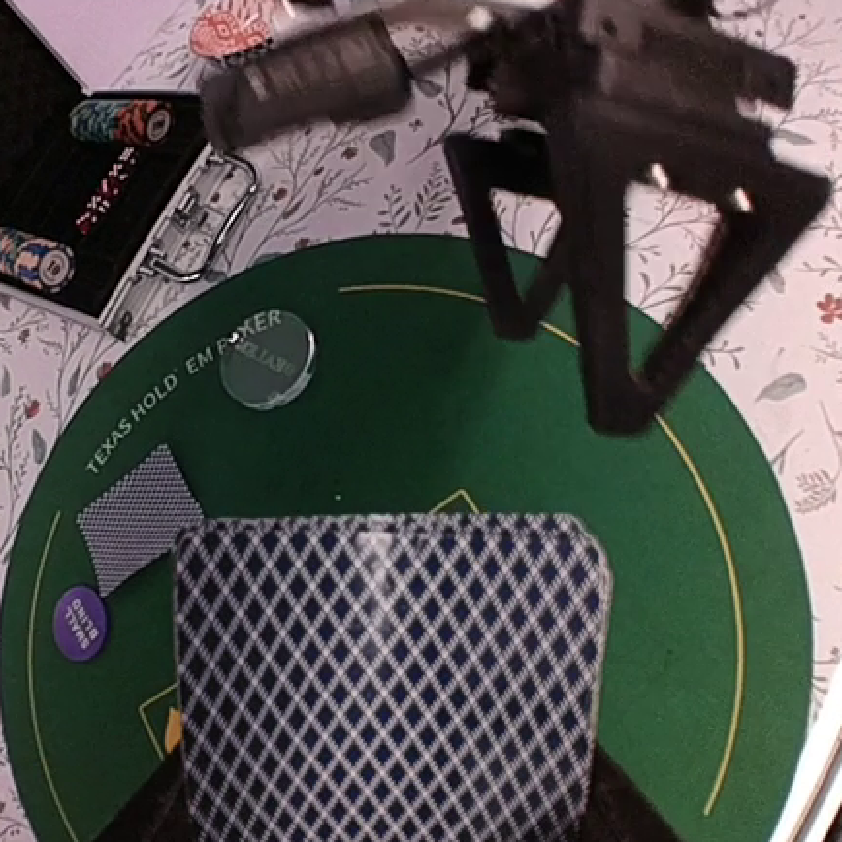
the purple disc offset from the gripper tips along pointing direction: 218 millimetres
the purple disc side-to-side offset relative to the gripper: 188 millimetres left
